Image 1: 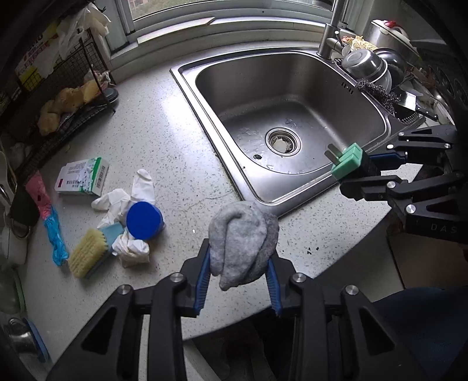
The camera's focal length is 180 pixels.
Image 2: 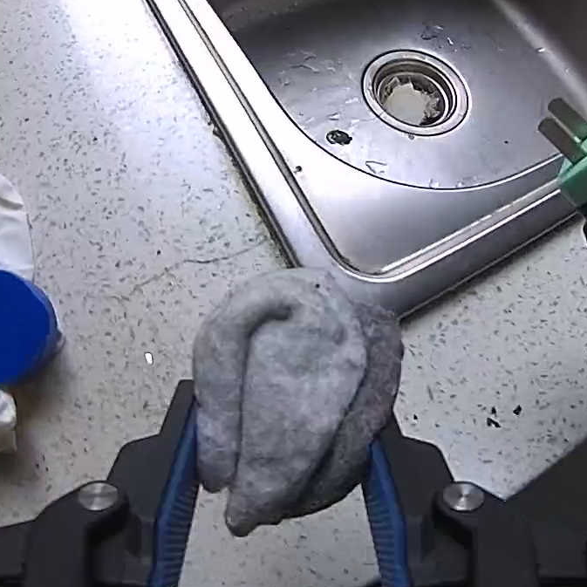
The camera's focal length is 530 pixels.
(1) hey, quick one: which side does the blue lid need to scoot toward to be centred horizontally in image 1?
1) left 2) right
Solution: 2)
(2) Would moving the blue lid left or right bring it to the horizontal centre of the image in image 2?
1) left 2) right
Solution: 2)
